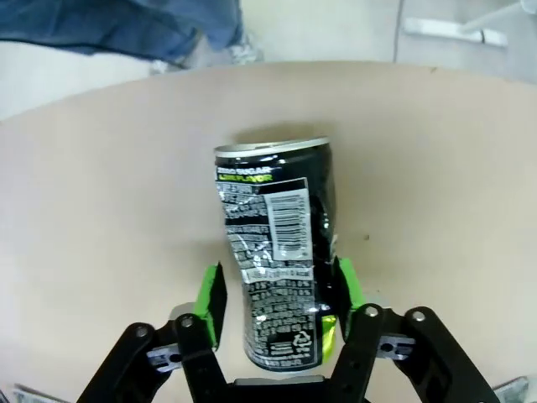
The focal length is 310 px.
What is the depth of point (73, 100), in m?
0.149
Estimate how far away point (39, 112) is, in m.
0.152
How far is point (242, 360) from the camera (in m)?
0.193
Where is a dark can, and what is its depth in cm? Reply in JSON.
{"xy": [277, 193], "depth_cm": 12.4}
